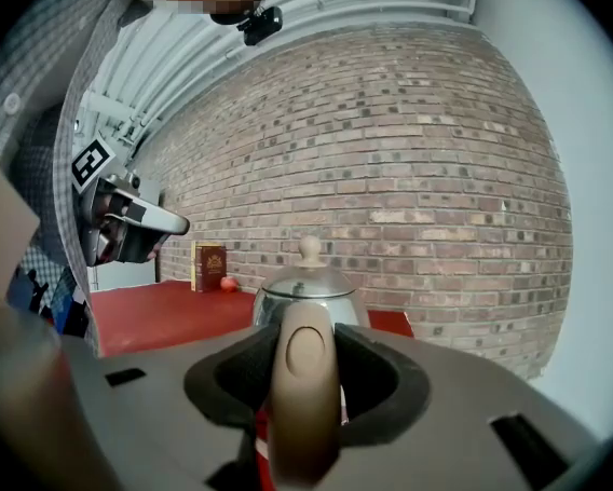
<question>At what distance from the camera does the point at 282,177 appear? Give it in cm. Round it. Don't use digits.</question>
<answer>seventy centimetres</answer>
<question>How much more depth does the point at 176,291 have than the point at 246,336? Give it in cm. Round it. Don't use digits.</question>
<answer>fifty-five centimetres</answer>
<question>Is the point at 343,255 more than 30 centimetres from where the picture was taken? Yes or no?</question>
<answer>yes</answer>
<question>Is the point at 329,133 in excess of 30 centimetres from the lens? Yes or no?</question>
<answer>yes</answer>
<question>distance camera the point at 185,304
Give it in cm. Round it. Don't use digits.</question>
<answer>fifty centimetres</answer>
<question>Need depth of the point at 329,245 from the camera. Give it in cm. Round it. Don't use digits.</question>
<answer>sixty-one centimetres</answer>
